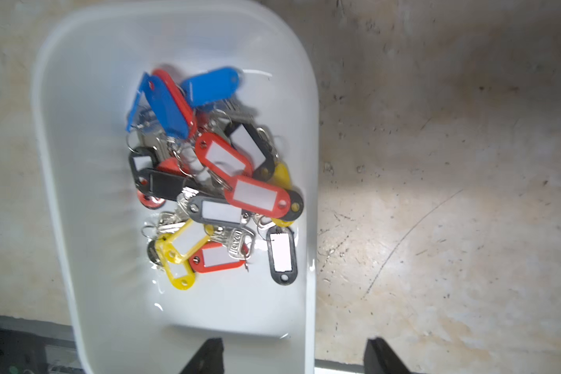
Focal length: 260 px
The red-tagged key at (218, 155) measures 22mm across.
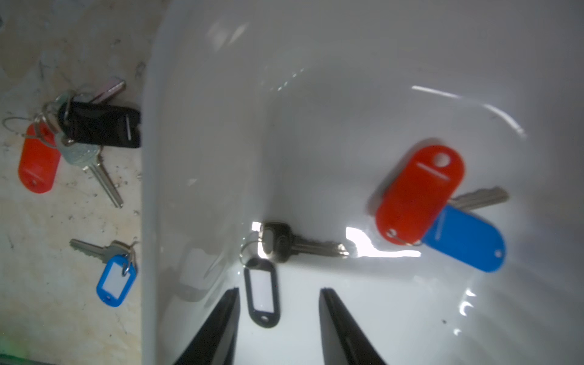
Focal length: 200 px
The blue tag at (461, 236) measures 21mm across.
